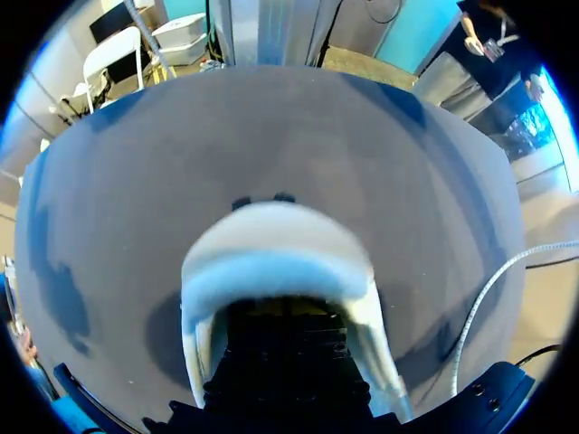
Prompt: Which is further off, the point at (354, 72) or the point at (336, 169)?
Response: the point at (354, 72)

Prompt: Is the point at (444, 160) less than 44 cm out from the lens? Write 1 for yes and 0 for no.
Response: 1

Prompt: Is the point at (373, 155) at a shallower depth than the point at (404, 88)? Write 1 for yes and 0 for no.
Response: 1

Prompt: depth from camera for the point at (407, 221)
Use cm.
Response: 17.0 cm

